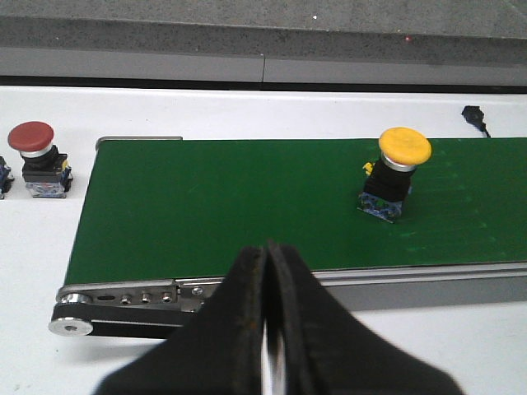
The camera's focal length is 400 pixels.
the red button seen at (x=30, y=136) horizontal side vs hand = Left.
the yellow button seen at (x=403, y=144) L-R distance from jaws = 0.110m to the right.
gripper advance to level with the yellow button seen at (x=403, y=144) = 0.202m.
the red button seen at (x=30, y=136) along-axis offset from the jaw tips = 0.269m.
